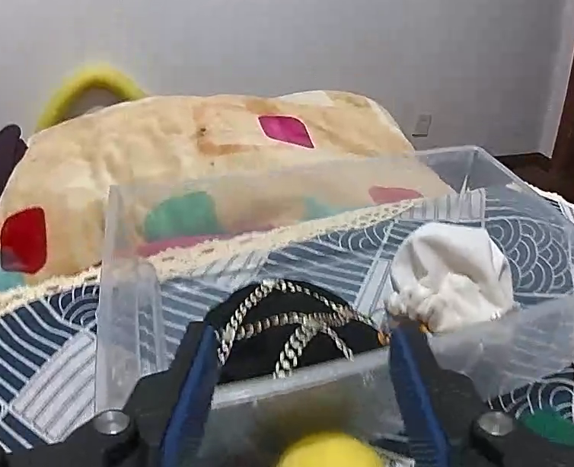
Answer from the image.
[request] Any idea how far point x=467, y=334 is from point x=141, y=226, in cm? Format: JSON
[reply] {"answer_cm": 20.8}
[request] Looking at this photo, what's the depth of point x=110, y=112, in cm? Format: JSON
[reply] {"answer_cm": 75.7}
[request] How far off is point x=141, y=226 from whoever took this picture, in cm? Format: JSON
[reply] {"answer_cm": 29.3}
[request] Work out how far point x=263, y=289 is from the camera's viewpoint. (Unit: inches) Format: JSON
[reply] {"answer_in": 10.2}
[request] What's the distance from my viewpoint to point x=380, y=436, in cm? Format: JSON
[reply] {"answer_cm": 21.4}
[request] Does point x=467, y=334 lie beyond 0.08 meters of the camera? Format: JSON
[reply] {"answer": true}
